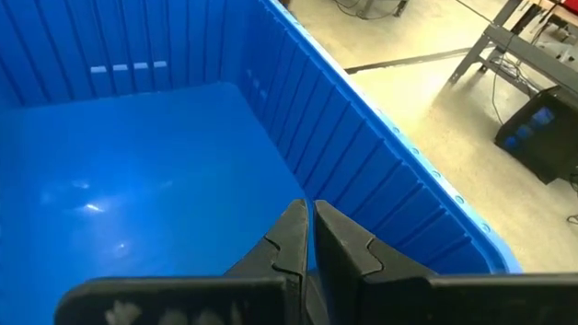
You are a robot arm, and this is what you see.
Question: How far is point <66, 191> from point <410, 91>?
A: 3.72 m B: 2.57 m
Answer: B

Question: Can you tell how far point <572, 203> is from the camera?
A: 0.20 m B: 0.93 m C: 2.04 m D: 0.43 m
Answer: C

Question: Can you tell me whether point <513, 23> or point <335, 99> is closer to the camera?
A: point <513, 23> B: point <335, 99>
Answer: B

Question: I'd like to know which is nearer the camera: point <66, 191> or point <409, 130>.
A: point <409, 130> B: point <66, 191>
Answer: B

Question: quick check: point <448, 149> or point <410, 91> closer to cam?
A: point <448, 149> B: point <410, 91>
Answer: A

